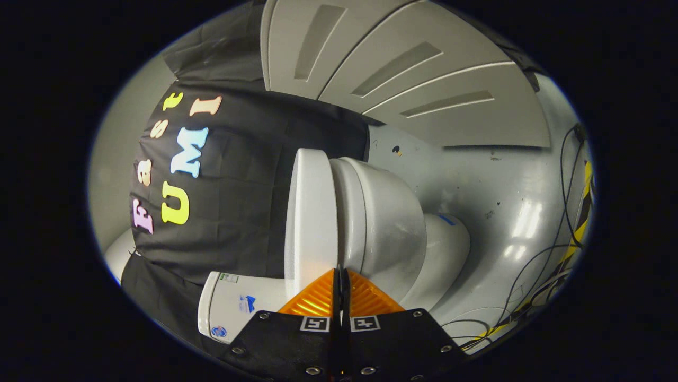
Point to the tank, then give the depth in cm.
(233, 305), 28.6 centimeters
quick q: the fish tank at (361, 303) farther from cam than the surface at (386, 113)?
not in view
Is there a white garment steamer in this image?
no
Is the surface at (341, 95) or the black cloth wall at (238, 212) the nearer one?
surface at (341, 95)
